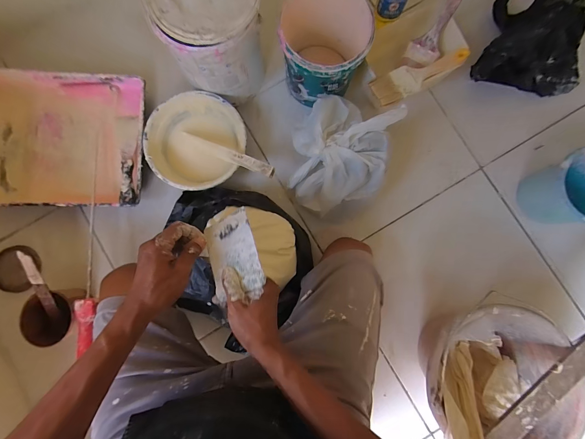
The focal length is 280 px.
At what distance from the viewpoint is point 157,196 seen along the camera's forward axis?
64.2 cm

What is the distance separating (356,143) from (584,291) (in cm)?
81.9

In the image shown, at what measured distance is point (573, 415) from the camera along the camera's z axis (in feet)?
1.468

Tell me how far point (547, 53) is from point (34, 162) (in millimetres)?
1132

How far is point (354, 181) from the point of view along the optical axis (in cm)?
52.0

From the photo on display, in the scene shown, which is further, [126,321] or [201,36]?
[201,36]

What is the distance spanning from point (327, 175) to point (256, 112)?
0.836 feet

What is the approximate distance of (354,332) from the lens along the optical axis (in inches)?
16.94

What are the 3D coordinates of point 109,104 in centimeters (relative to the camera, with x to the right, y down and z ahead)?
(-39.7, -25.0, 61.7)

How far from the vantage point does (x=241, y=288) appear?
35.9 centimetres

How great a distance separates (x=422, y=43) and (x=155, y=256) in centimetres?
66.3

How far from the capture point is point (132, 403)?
389mm

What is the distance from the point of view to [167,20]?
44.5 centimetres

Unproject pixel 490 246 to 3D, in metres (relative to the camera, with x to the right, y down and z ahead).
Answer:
(0.446, 0.061, 0.642)

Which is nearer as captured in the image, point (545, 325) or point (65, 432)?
point (65, 432)

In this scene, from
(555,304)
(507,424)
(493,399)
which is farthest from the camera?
(555,304)

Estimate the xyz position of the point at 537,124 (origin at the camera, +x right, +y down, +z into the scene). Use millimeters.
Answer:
(553, -215, 642)

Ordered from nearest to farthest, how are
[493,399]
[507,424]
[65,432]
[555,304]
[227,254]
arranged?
1. [65,432]
2. [227,254]
3. [507,424]
4. [493,399]
5. [555,304]

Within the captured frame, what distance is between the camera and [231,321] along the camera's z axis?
33.8cm

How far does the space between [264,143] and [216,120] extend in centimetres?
11.4

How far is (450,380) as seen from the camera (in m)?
0.497

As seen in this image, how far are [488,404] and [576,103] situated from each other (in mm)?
665
